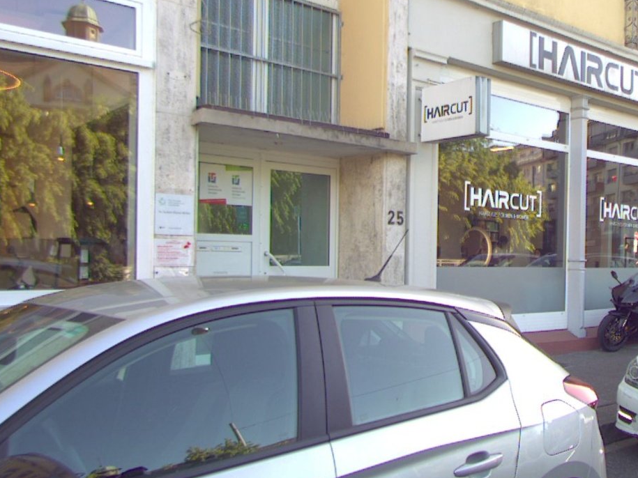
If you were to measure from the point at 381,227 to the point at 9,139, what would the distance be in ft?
23.5

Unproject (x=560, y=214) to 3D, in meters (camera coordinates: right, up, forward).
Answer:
(3.56, 0.35, 9.85)

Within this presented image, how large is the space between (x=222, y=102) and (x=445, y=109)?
2.52 meters

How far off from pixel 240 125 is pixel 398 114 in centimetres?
194

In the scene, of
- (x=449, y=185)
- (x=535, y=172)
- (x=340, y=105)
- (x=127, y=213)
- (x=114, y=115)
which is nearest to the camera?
(x=127, y=213)

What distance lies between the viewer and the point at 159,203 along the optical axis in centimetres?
639

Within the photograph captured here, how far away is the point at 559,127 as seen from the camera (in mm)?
9607

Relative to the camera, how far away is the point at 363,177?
26.4 feet

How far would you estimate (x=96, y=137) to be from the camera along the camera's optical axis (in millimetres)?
8072

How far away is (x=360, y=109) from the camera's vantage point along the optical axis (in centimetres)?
808

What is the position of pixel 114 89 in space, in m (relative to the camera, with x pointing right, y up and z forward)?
(-2.07, 1.48, 7.56)

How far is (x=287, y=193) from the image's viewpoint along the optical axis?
9.64 meters

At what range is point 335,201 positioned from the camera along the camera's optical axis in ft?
27.6

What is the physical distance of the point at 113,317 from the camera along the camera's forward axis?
2.00 metres

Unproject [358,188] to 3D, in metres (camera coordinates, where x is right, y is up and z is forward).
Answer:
(0.48, 0.57, 8.10)

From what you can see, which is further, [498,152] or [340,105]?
[498,152]

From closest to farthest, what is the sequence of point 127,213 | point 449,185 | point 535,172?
point 127,213
point 535,172
point 449,185

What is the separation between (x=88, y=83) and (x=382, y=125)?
3.33m

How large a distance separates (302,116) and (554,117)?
4052 mm

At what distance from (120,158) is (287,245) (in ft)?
9.22

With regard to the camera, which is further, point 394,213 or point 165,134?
point 394,213

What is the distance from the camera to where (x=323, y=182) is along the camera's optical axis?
880 cm

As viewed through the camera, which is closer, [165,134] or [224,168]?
[165,134]
